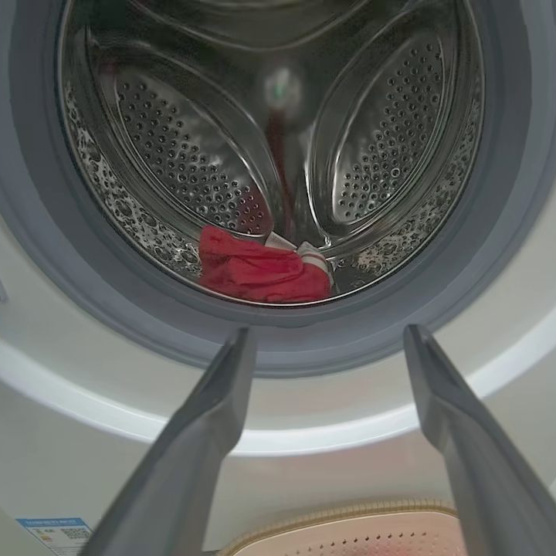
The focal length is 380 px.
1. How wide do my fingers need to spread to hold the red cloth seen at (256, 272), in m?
I'd say 0.050 m.
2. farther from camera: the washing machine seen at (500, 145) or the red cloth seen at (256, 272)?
The red cloth is farther.
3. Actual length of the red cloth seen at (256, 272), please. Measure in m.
About 0.123 m.
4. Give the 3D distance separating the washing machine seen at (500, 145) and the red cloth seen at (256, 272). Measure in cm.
Close to 21.1 cm.
